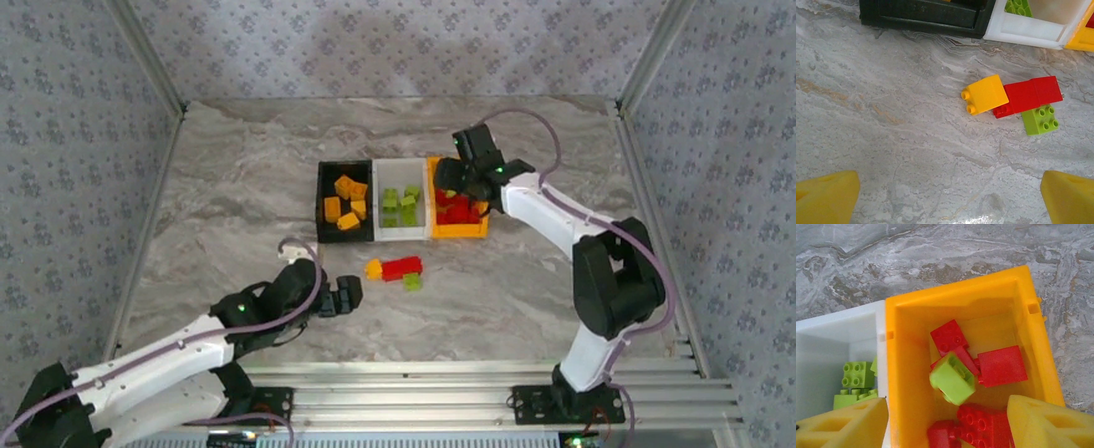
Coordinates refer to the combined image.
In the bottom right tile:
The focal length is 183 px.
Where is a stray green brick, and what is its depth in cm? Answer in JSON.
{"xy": [953, 379], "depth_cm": 14.4}
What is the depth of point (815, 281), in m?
0.303
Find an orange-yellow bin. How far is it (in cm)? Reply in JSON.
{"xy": [954, 294], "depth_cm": 14.7}
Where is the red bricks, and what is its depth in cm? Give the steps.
Position in the image: (1002, 365)
Edge pixels: (980, 371), (1023, 362)
Size in the image = √((1023 − 980)² + (371 − 362)²) = 44 px
True size ≈ 3.8 cm
Depth = focal length × true size / size in the image = 183 × 3.8 / 44 = 15.8 cm
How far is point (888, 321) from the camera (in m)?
0.154
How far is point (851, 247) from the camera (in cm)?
29.4
